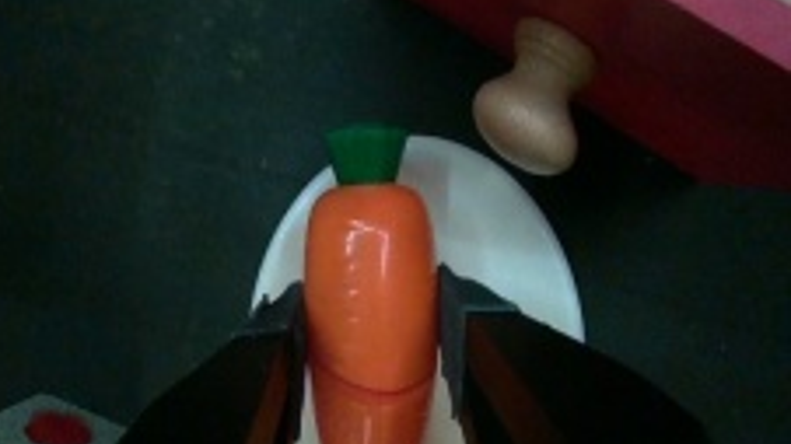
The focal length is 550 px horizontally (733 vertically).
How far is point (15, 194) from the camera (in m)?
0.214
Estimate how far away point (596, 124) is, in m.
0.177
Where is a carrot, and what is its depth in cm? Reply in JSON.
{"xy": [369, 270], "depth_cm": 12.8}
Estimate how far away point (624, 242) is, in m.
0.176
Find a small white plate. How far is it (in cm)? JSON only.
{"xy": [488, 228], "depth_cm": 16.9}
